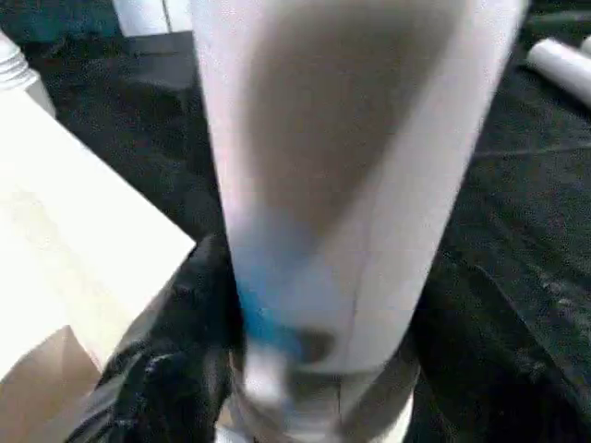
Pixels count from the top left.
> In this picture, how far from the camera is the tube seen at (332, 165)? Round it.
5 centimetres.
> How far off is the point at (455, 391) from whoever took this picture? Round it.
7 centimetres.
> What depth would a depth sensor at the camera report for the point at (312, 427)? Round it.
9 centimetres.
